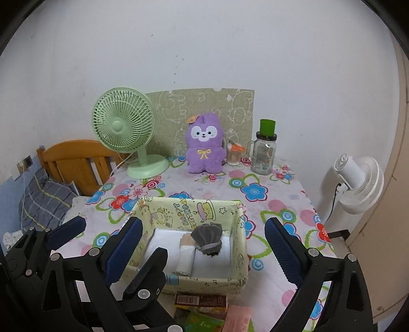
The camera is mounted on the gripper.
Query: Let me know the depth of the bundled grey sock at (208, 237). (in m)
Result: 0.258m
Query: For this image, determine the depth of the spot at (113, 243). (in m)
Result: 0.074m
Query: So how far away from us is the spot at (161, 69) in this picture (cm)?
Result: 49.2cm
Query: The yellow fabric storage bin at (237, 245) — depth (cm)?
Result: 21.2cm
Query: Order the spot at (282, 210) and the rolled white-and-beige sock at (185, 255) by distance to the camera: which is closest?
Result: The rolled white-and-beige sock at (185, 255)
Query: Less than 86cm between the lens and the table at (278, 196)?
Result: Yep
